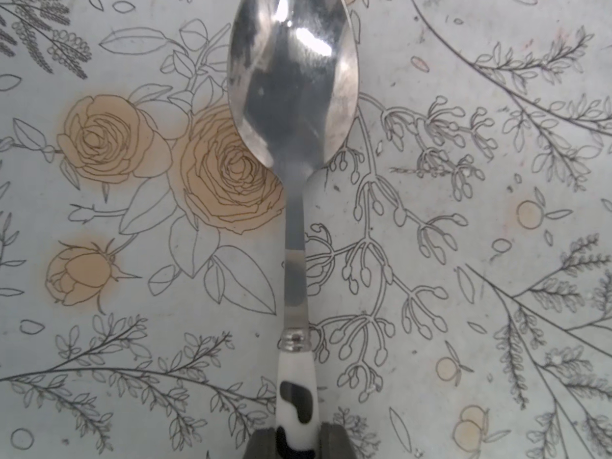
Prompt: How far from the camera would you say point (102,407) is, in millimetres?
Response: Close to 93 mm.

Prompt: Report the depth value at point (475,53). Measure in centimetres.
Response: Roughly 11.7 cm.

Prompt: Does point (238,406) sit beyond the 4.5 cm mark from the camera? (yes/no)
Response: Yes

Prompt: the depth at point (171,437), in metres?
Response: The camera is 0.094 m from point (171,437).

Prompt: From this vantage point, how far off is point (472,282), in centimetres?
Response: I'd say 10.8 cm.

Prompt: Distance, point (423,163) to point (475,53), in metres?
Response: The distance is about 0.040 m.

